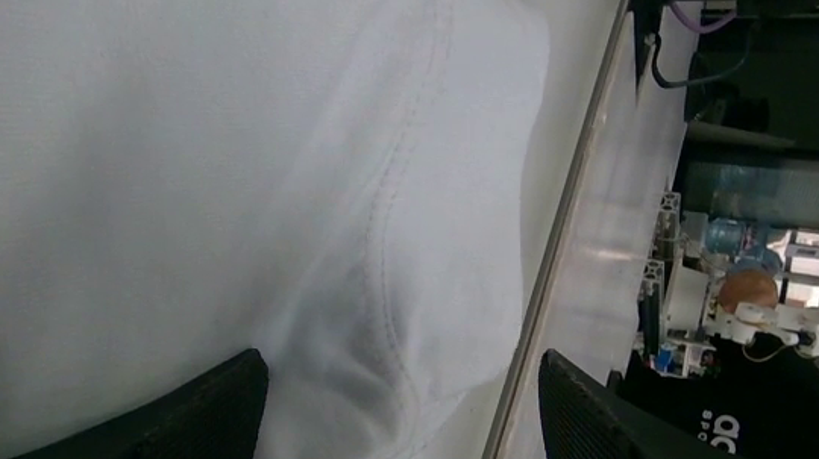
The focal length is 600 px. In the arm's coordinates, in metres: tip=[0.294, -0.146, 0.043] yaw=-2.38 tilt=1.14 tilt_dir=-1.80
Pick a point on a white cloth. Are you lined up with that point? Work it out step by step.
White cloth: at (225, 140)
Where the gripper would land if lowered straight down: (316, 338)
Offset right in the picture ≈ -0.019 m
Offset up in the picture ≈ 0.054 m
Picture right, in the arm's axes = (cos(yaw), sin(yaw)) = (cos(-2.38), sin(-2.38)) = (-0.724, -0.690)
Picture up, in the arm's axes = (-sin(yaw), cos(yaw)) = (0.690, -0.724)
Move = offset right · picture right + offset up · picture up = -0.019 · (-0.724, -0.690) + 0.054 · (0.690, -0.724) = (0.051, -0.026) m
Target = tip + move = (0.294, -0.146) + (0.051, -0.026) = (0.345, -0.172) m
Length of the move = √(0.051² + (-0.026)²) = 0.057 m
Lined up (within 0.02 m)? 0.057 ≥ 0.02, so no
